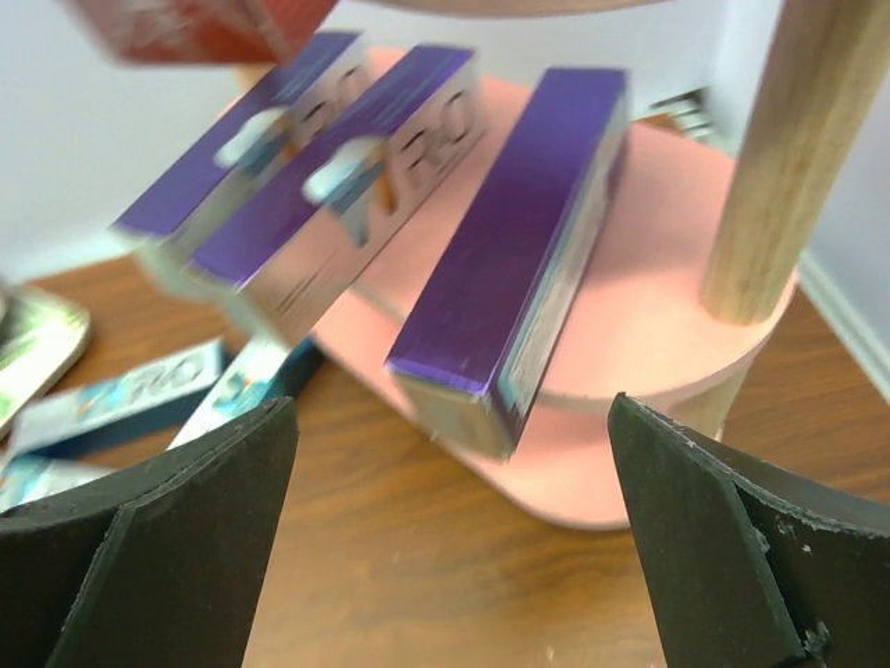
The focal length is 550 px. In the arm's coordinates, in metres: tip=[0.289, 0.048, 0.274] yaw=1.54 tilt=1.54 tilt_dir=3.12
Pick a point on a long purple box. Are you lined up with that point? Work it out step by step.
Long purple box: at (467, 361)
Where the gripper would land if it went straight down: (531, 616)
Error right in the picture ~ 0.001 m
Error up in the picture ~ 0.029 m
Picture right, in the arm's axes = (cos(yaw), sin(yaw)) = (cos(1.54), sin(1.54)) = (0.031, 1.000)
Picture up, in the arm's axes = (-sin(yaw), cos(yaw)) = (-1.000, 0.031)
Move = error right * picture right + error up * picture up = 0.001 * (0.031, 1.000) + 0.029 * (-1.000, 0.031) = (-0.029, 0.002) m
Target = tip + move = (0.289, 0.048) + (-0.029, 0.002) = (0.260, 0.050) m
Distance to move = sqrt((-0.029)**2 + 0.002**2) = 0.029 m
Lined up (within 0.02 m)? 0.029 >= 0.02, so no
